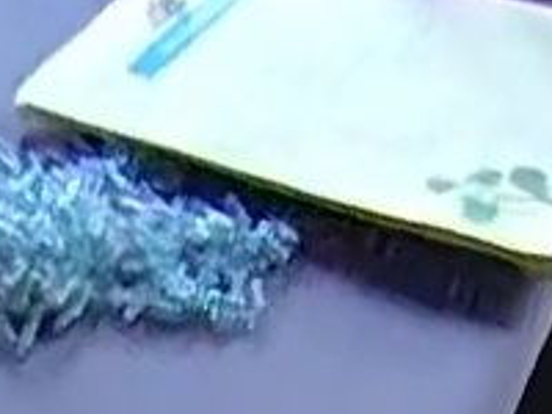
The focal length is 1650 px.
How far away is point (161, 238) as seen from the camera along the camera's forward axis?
0.515m

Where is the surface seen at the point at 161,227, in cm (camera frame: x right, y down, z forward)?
(-3.6, 0.7, 51.9)

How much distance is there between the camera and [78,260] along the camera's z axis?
51.0cm

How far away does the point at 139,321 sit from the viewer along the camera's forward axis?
1.621 ft

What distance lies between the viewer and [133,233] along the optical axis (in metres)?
0.517

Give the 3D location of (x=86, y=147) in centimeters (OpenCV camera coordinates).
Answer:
(-6.4, -2.0, 55.8)

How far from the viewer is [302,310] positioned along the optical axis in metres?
0.492

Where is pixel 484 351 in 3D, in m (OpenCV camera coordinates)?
(0.058, 0.040, 0.465)

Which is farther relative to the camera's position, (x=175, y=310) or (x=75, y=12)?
(x=75, y=12)

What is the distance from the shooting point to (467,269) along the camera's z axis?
1.620 feet

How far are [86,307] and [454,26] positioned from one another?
194 millimetres

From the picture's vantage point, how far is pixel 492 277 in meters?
0.490

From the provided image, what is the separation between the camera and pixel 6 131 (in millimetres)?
573

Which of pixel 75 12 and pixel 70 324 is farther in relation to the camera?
pixel 75 12

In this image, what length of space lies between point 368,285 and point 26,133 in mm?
146

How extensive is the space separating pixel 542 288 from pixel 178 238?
0.370 ft

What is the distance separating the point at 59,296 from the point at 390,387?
107 millimetres

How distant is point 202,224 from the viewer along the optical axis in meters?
0.516

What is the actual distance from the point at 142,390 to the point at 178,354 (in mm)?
18

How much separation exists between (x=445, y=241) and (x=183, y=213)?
0.084 metres
